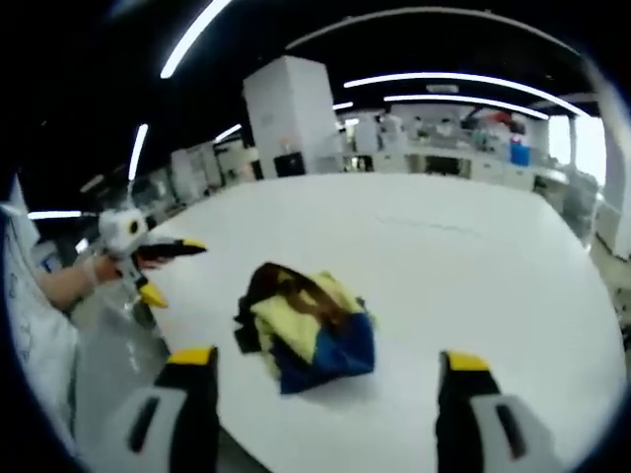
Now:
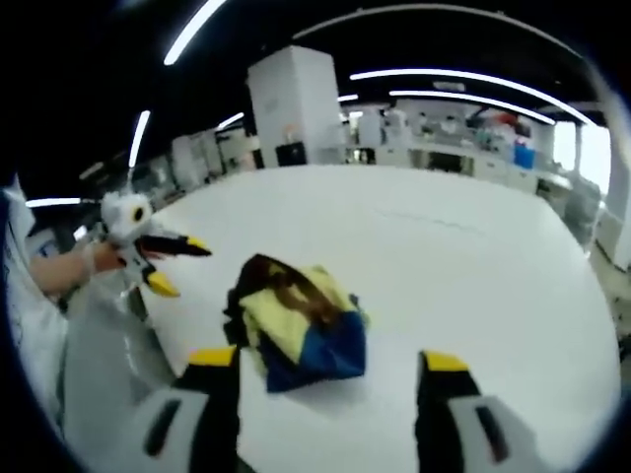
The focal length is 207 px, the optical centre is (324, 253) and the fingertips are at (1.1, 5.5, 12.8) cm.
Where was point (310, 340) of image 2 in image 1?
[321, 341]
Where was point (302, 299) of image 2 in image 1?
[311, 303]
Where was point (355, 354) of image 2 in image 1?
[364, 352]
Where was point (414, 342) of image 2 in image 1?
[423, 342]
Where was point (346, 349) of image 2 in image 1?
[356, 348]
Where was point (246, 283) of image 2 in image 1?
[257, 290]
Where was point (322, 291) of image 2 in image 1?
[330, 295]
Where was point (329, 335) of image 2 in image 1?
[339, 336]
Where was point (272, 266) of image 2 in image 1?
[281, 274]
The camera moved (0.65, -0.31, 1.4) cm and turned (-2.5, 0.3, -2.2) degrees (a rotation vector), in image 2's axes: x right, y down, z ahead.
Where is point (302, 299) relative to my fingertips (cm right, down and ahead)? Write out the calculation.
Match in image 1: (311, 303)
Lens distortion: small
With the camera's turn undone = (311, 303) rotated by (2.5, -0.3, 2.2) degrees = (308, 293)
Parallax in x = 308 − 302 = 6 px, too small to triangulate
Depth by eye ≈ 22.0 cm
Right of the camera = (x − centre x) × depth / focal length = (302 − 324) × 22.0 / 207 = -2.3 cm
Down from the camera = (y − centre y) × depth / focal length = (299 − 253) × 22.0 / 207 = 4.9 cm
From the fingertips = (right, down, depth) − fingertips = (-2.3, 4.9, 22.0) − (1.1, 5.5, 12.8) = (-3.4, -0.6, 9.2) cm
Between the fingers? no
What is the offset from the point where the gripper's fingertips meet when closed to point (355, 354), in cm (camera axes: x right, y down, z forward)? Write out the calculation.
Match in image 1: (364, 352)
Lens distortion: too large to triangulate
Depth by eye ≈ 17.3 cm
Right of the camera ≈ 2.9 cm
Down from the camera ≈ 9.3 cm
From the fingertips = (right, down, depth) − fingertips = (2.9, 9.3, 17.3) − (1.1, 5.5, 12.8) = (1.8, 3.8, 4.5) cm
Between the fingers? no
